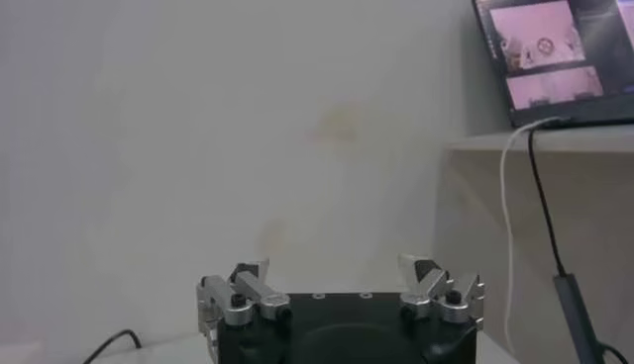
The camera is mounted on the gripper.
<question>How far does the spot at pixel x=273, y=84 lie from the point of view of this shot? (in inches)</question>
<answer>Approximately 23.4 in</answer>
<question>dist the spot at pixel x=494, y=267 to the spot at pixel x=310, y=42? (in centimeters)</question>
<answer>Approximately 59.3 cm</answer>
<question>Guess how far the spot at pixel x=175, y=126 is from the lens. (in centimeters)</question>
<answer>Approximately 56.7 cm</answer>
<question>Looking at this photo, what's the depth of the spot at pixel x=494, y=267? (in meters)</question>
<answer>Approximately 0.688 m</answer>
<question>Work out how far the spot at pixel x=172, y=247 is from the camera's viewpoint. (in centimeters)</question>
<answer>Approximately 57.5 cm</answer>
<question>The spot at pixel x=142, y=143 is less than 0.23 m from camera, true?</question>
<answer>No</answer>
